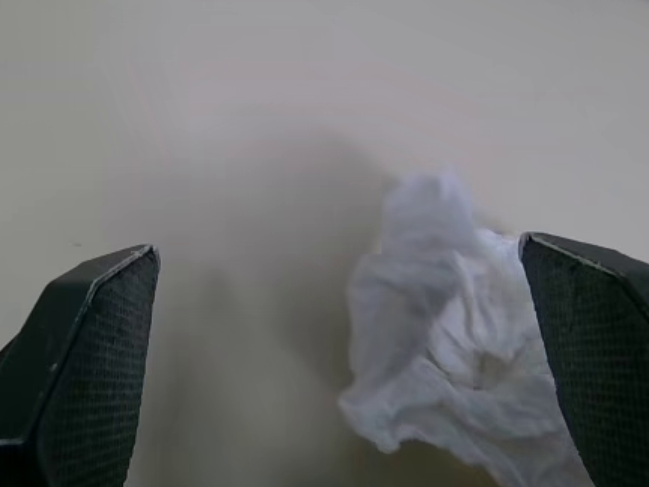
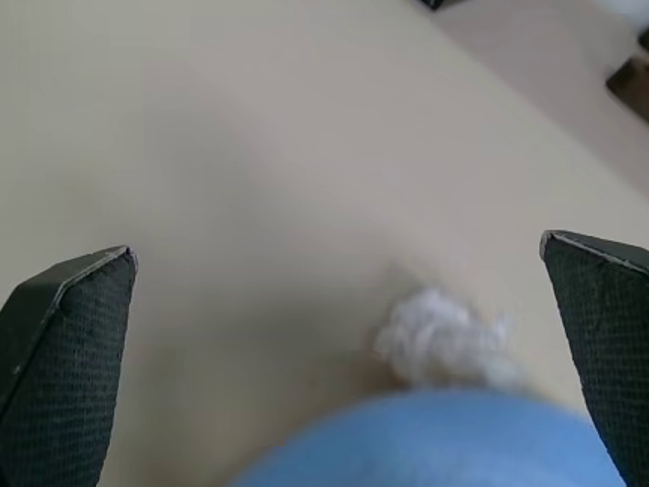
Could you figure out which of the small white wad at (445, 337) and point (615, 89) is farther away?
Point (615, 89).
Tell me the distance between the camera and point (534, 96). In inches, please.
12.9 inches.
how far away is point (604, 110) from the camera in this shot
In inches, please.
14.0 inches.
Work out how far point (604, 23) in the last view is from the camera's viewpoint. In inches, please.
17.3 inches.
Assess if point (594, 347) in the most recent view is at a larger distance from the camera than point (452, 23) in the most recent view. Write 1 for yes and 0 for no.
0
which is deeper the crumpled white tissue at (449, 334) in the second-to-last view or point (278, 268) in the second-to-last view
Point (278, 268) in the second-to-last view.
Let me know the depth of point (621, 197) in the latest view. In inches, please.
12.1 inches.
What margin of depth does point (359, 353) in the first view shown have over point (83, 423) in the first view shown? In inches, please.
2.2 inches.
